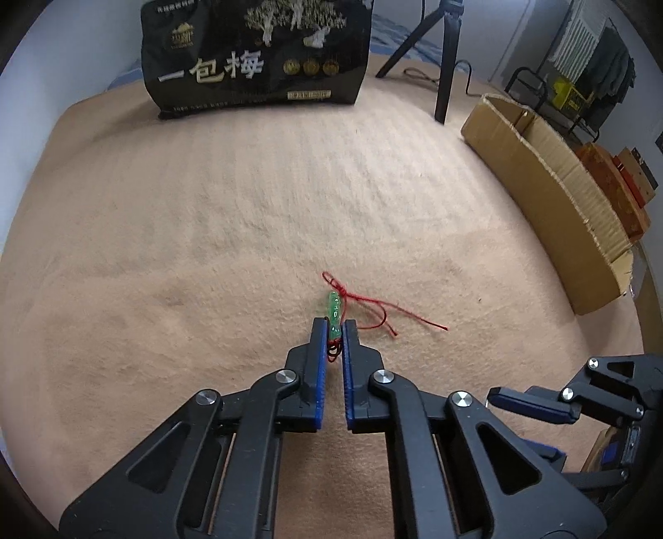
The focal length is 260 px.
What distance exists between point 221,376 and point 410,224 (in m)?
0.157

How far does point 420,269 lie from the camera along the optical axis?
0.162 m

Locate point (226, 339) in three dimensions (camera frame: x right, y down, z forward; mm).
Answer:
(-58, 42, 126)

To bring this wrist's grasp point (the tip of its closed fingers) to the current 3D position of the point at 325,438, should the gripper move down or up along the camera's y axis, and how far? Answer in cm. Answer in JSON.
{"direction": "down", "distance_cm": 5.7}

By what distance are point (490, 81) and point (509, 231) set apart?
2181mm

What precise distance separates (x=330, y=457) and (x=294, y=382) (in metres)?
0.072

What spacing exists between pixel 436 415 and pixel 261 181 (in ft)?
0.583

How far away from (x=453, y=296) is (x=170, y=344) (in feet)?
0.587

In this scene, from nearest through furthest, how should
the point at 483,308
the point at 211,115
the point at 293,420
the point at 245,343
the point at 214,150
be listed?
the point at 293,420, the point at 245,343, the point at 483,308, the point at 214,150, the point at 211,115

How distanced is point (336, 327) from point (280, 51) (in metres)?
0.251

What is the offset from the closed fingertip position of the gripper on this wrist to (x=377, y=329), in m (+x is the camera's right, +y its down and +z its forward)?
(0.026, 0.004, 0.010)

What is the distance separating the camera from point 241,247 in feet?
0.498

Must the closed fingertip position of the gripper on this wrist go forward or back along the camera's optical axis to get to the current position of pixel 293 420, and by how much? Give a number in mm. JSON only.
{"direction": "back", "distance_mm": 67}

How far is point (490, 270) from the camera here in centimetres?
17.1

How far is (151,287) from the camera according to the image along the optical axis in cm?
13.0

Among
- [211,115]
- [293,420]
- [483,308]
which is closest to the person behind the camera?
[293,420]

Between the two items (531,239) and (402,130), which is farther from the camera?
(402,130)

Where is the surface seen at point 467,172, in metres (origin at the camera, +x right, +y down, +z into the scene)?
(0.137, -0.091, 0.223)

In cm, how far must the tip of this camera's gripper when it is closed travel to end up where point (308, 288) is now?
2.9

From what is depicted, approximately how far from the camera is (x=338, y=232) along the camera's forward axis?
0.546 ft

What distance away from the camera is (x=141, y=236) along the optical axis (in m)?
0.144

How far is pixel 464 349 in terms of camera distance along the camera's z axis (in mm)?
141

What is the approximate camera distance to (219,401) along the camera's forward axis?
0.213 feet

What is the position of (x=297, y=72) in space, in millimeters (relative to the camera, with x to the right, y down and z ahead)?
(-35, -190, 203)

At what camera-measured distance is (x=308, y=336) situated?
0.134m

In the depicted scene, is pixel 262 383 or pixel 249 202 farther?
pixel 249 202

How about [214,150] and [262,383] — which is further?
[214,150]
